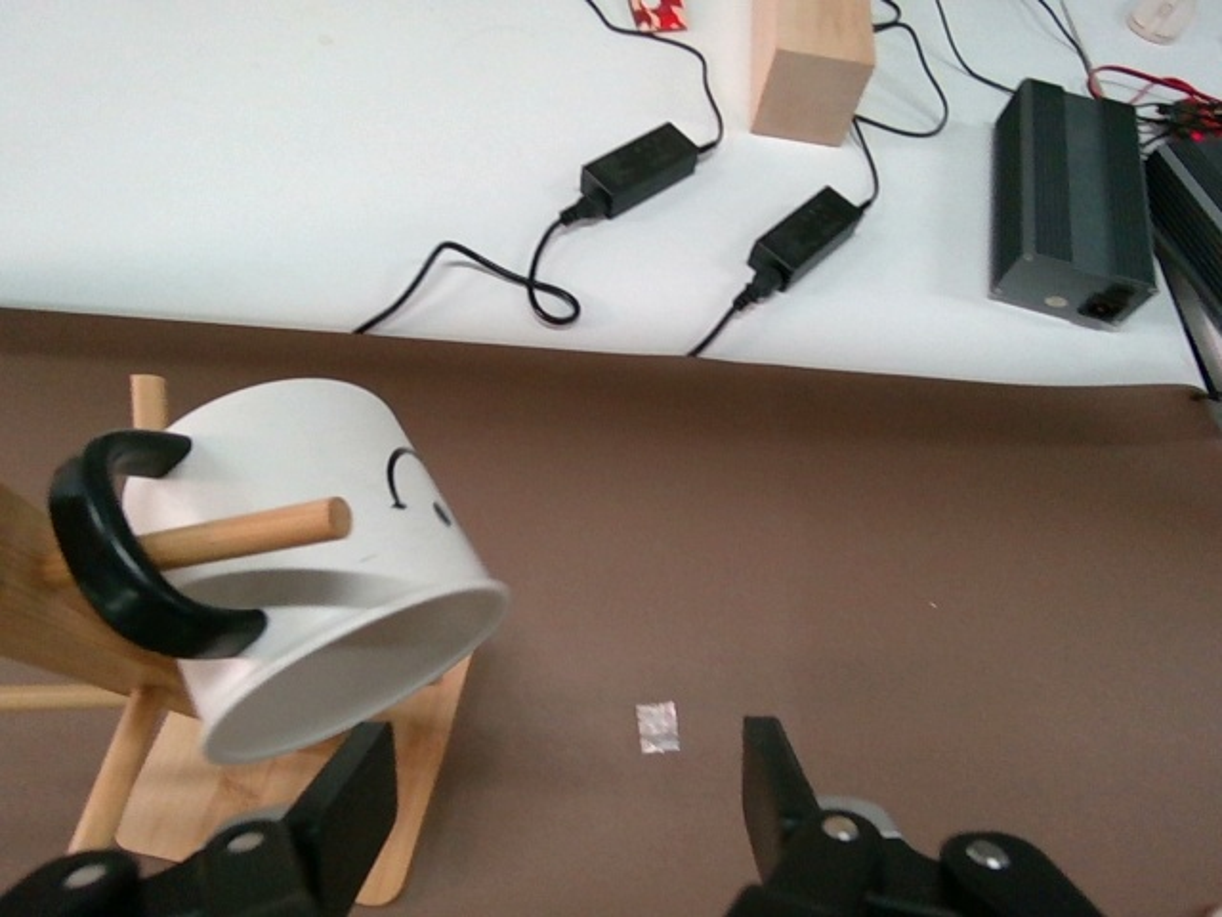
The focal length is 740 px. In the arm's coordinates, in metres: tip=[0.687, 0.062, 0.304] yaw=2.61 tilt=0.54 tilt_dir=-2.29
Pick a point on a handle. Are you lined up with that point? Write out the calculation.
Handle: pixel (111, 568)
Where the gripper would land: (548, 792)
Error right in the picture: about -0.098 m
Error up in the picture: about 0.034 m
Picture right, in the arm's axes = (cos(yaw), sin(yaw)) = (cos(2.61), sin(2.61)) = (-0.862, 0.507)
Picture up, in the arm's axes = (-sin(yaw), cos(yaw)) = (-0.507, -0.862)
Move = error right * picture right + error up * picture up = -0.098 * (-0.862, 0.507) + 0.034 * (-0.507, -0.862) = (0.067, -0.079) m
Goal = tip + move = (0.687, 0.062) + (0.067, -0.079) = (0.754, -0.017) m
Distance to move = sqrt(0.067^2 + (-0.079)^2) = 0.104 m
Lined up (within 0.02 m)? 0.104 >= 0.02, so no
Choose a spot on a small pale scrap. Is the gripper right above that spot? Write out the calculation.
Small pale scrap: pixel (655, 717)
Where the gripper would land: (548, 792)
Error right in the picture: about 0.067 m
Error up in the picture: about 0.044 m
Picture right, in the arm's axes = (cos(yaw), sin(yaw)) = (cos(2.61), sin(2.61)) = (-0.862, 0.507)
Picture up, in the arm's axes = (-sin(yaw), cos(yaw)) = (-0.507, -0.862)
Move = error right * picture right + error up * picture up = 0.067 * (-0.862, 0.507) + 0.044 * (-0.507, -0.862) = (-0.080, -0.004) m
Goal = tip + move = (0.687, 0.062) + (-0.080, -0.004) = (0.607, 0.058) m
Distance to move = sqrt((-0.080)^2 + (-0.004)^2) = 0.080 m
Lined up (within 0.02 m)? 0.080 >= 0.02, so no
